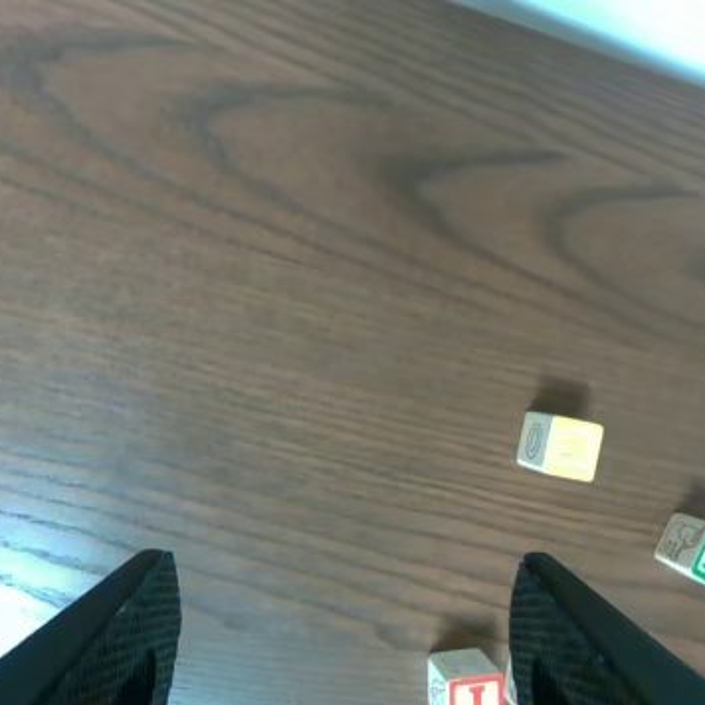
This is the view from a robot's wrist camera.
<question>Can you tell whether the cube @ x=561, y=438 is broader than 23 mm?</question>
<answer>yep</answer>
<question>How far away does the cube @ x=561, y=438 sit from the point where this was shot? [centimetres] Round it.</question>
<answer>33 cm</answer>
